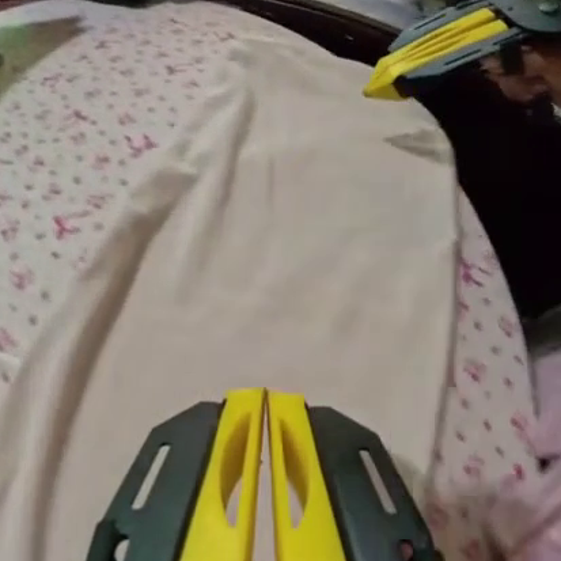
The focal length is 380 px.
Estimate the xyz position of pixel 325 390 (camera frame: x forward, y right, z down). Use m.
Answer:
(0.267, 0.033, 0.078)

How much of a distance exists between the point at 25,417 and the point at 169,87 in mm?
389

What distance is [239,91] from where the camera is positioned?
416mm

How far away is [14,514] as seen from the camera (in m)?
0.190

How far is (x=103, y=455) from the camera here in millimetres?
227

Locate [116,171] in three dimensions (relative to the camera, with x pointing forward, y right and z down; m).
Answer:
(0.360, -0.157, -0.114)

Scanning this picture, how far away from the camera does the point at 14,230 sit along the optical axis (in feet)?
1.043

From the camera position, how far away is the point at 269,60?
0.456 meters

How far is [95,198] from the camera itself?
1.121 feet

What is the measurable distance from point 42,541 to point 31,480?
0.045 m

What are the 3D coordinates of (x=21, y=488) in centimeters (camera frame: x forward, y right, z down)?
(19.9, -18.3, 13.1)

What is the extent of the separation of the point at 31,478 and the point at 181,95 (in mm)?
413

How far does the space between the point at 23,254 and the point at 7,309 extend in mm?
54

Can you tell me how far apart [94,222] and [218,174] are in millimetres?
117

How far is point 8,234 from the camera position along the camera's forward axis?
31.5 centimetres

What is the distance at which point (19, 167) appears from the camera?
358 mm

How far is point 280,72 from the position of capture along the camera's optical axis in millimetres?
446
